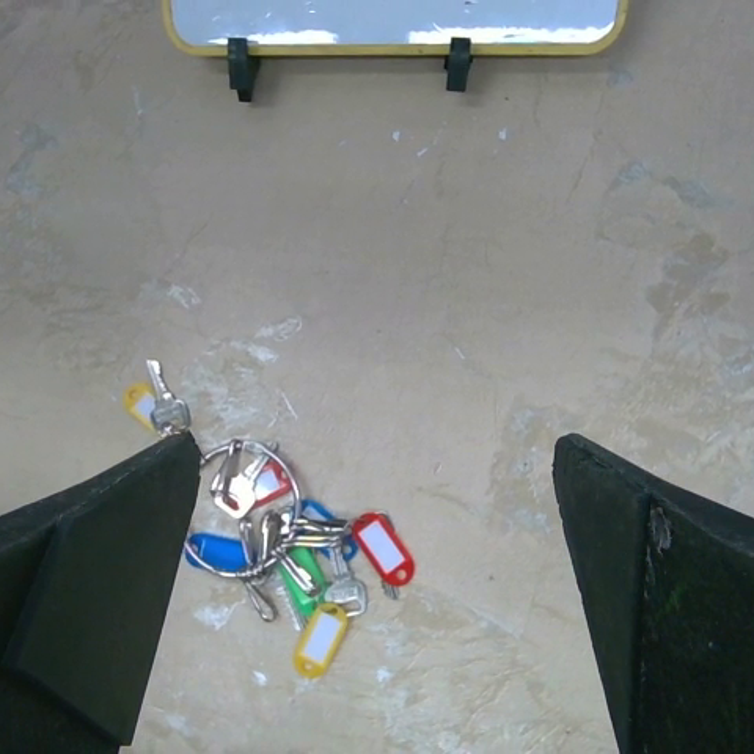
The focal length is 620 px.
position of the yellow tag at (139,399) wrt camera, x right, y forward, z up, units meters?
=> [-0.158, 0.416, -0.010]
